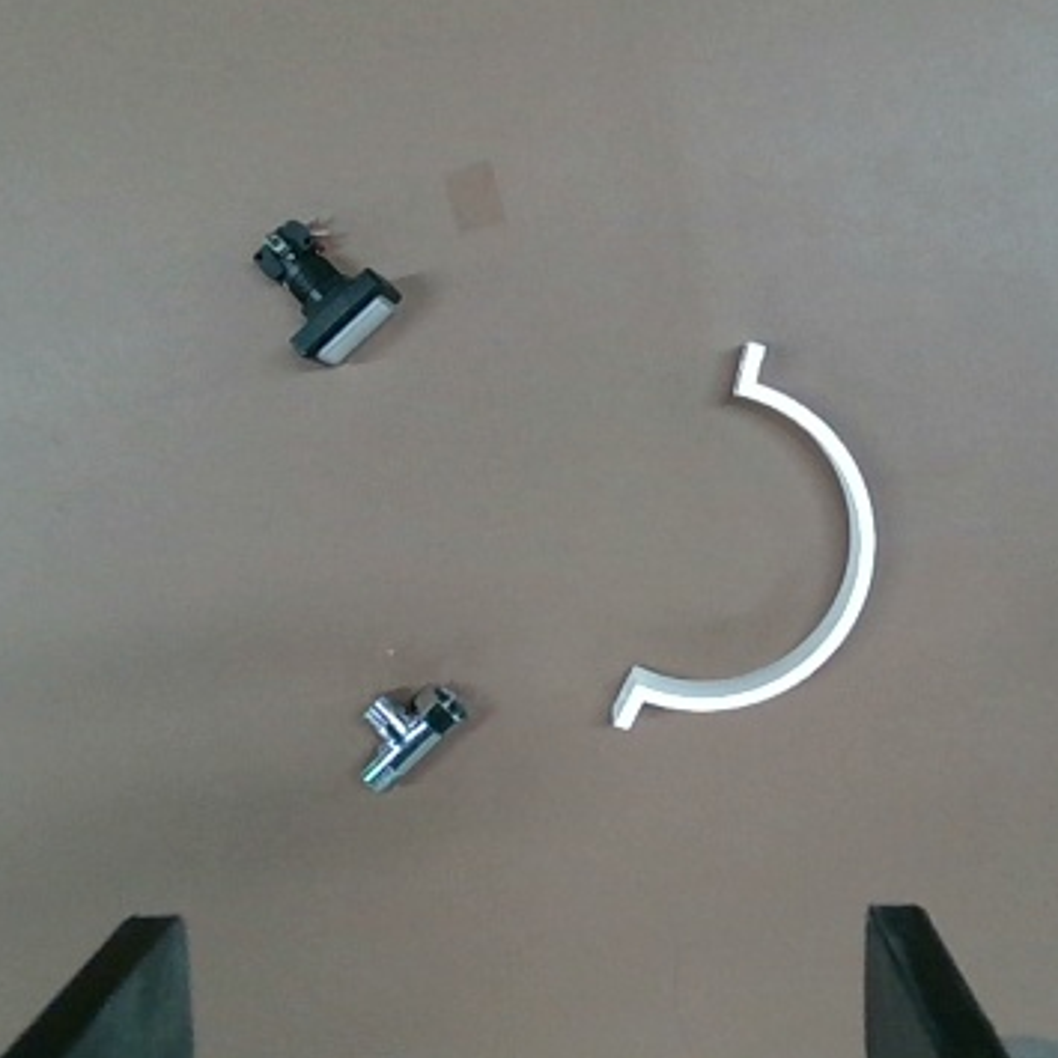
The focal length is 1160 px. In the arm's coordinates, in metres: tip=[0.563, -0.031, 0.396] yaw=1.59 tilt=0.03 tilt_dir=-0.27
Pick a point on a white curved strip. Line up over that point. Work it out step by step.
White curved strip: at (645, 689)
Going straight down, the gripper lands at: (592, 533)
Offset right in the image ≈ 0.025 m
Offset up in the image ≈ -0.072 m
Image right, in the arm's axes = (cos(yaw), sin(yaw)) = (cos(1.59), sin(1.59)) = (-0.019, 1.000)
Image up, in the arm's axes = (-sin(yaw), cos(yaw)) = (-1.000, -0.019)
Move = offset right · image right + offset up · image up = 0.025 · (-0.019, 1.000) + (-0.072) · (-1.000, -0.019) = (0.072, 0.026) m
Target = tip + move = (0.563, -0.031) + (0.072, 0.026) = (0.635, -0.005) m
Length of the move = √(0.072² + 0.026²) = 0.077 m
Lined up before the move (within 0.02 m)? 0.077 ≥ 0.02, so no
